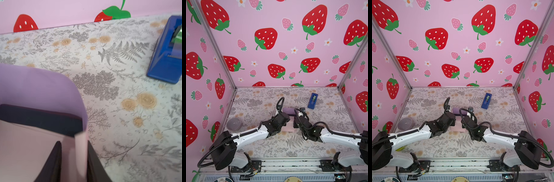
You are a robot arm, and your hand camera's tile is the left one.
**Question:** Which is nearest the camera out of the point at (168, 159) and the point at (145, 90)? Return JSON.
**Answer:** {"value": "point at (168, 159)"}

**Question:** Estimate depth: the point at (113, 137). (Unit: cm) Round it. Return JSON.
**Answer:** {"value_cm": 22}

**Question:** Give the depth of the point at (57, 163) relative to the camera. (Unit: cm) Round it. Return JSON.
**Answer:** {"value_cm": 7}

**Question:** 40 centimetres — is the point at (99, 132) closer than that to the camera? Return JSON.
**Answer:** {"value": true}

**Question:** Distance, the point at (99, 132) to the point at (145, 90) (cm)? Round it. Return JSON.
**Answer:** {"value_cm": 15}

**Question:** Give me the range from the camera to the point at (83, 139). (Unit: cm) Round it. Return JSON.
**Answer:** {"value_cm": 8}

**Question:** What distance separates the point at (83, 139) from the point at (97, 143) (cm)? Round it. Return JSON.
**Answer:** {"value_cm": 15}

